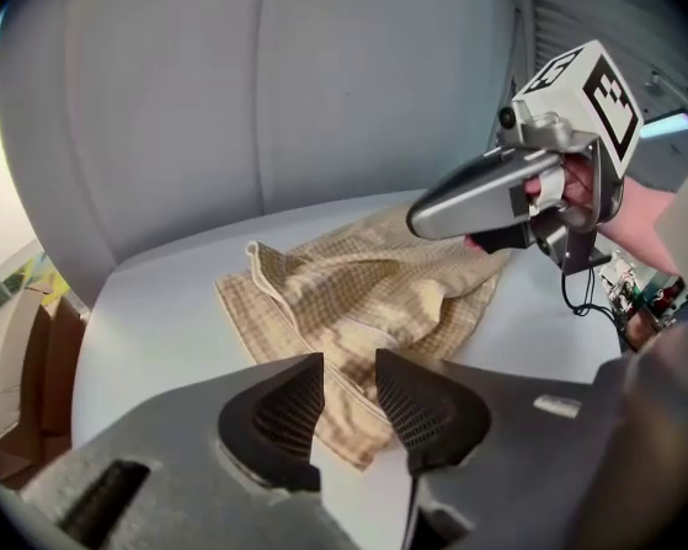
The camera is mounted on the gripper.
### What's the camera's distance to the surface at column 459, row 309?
182 mm.

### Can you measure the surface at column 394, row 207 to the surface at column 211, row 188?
347 mm.

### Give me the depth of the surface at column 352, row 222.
304 mm.

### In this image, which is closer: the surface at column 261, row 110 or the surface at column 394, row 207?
The surface at column 261, row 110.

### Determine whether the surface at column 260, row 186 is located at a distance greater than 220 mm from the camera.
Yes.

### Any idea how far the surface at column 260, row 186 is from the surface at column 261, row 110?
124 mm.

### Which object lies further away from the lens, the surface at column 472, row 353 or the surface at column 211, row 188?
The surface at column 211, row 188.

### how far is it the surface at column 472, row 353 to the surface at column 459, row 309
51 mm.

